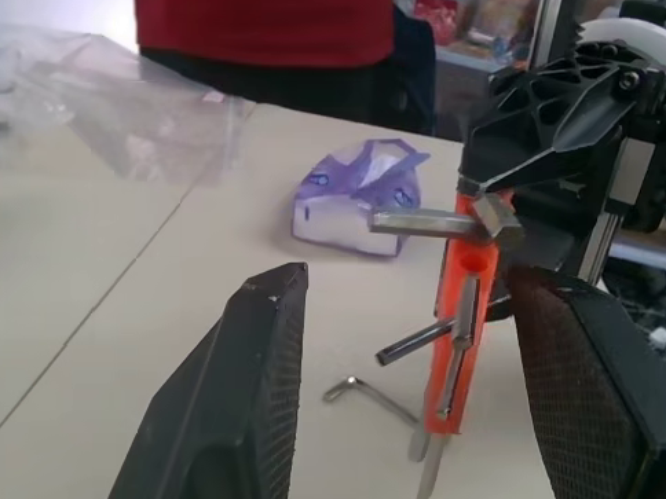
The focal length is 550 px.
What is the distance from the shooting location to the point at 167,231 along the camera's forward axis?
41.3 centimetres

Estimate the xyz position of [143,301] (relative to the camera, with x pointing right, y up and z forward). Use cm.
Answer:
(-11.8, -3.3, 34.5)

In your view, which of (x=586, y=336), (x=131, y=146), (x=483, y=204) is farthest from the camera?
(x=131, y=146)

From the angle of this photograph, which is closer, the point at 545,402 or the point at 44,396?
the point at 545,402

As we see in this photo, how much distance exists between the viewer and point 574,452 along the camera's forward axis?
0.070 m

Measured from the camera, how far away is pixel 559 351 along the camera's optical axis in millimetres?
76

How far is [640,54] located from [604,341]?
12.3 cm

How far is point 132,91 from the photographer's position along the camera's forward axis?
57.3cm

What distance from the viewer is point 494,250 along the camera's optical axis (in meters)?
0.095

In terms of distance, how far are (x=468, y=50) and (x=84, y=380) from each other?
130.6cm

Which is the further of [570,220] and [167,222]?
[167,222]

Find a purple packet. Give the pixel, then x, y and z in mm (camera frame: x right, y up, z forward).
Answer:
[358, 200], at (20, 38, 416)

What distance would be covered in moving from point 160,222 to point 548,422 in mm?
381

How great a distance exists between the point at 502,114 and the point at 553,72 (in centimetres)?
3.2

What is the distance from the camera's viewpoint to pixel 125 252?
38.4 cm

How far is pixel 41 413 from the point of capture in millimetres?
267

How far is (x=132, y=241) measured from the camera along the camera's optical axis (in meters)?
0.396

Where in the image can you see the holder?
[458, 336]

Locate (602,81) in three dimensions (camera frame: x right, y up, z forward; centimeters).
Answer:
(6.7, 4.2, 13.1)
